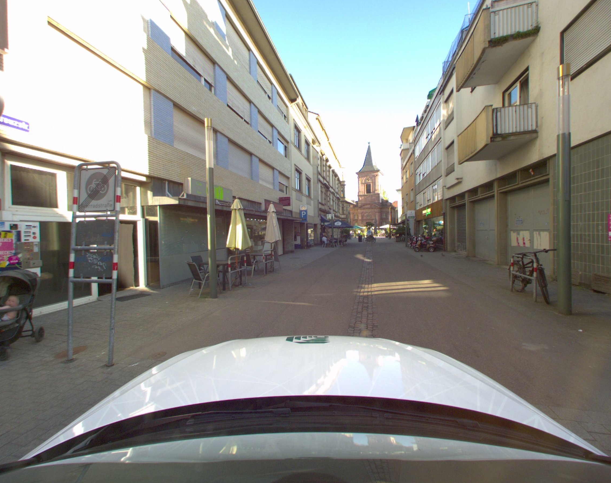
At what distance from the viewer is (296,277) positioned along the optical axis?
9.39 metres

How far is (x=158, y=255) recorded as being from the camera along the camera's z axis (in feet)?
24.8

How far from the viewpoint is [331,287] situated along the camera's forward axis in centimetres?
753

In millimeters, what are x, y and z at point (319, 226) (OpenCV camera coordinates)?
(1734, -1804, 32762)

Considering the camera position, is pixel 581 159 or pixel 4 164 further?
pixel 581 159

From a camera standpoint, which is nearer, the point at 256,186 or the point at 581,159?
the point at 581,159

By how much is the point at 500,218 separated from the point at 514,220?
557 mm

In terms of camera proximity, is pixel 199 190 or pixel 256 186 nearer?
pixel 199 190

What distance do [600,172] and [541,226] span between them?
3.25 m

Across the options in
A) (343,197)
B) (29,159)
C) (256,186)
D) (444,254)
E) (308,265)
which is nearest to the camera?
(29,159)

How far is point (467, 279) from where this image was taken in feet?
27.1

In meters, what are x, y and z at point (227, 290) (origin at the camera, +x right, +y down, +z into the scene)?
(-2.18, 1.35, 7.33)

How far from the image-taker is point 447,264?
1218 centimetres

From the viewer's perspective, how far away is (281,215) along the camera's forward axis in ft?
61.0

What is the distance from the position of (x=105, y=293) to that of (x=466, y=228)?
16578 mm

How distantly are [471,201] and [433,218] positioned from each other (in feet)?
26.0

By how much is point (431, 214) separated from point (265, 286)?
63.1ft

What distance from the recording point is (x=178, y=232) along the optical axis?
844 centimetres

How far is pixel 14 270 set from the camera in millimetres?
3725

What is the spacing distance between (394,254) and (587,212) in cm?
1215

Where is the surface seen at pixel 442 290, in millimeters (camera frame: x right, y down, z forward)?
(3590, 1271, 6909)

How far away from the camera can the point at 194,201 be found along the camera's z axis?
8078mm

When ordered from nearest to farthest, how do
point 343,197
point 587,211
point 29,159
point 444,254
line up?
point 29,159 → point 587,211 → point 444,254 → point 343,197
